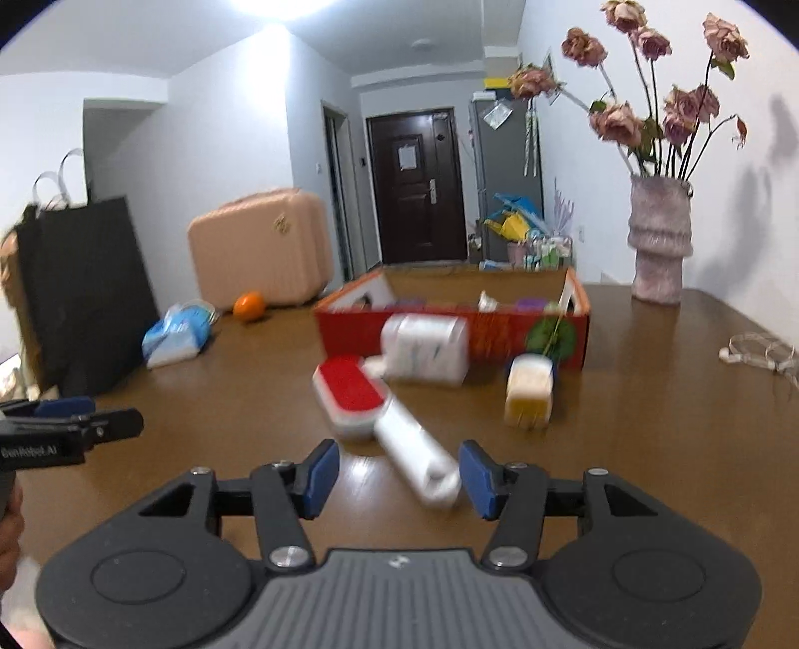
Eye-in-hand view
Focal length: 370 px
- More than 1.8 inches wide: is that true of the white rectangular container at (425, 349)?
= Yep
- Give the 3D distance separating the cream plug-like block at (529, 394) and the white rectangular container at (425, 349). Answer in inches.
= 4.7
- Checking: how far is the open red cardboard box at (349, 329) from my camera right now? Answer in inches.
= 18.0
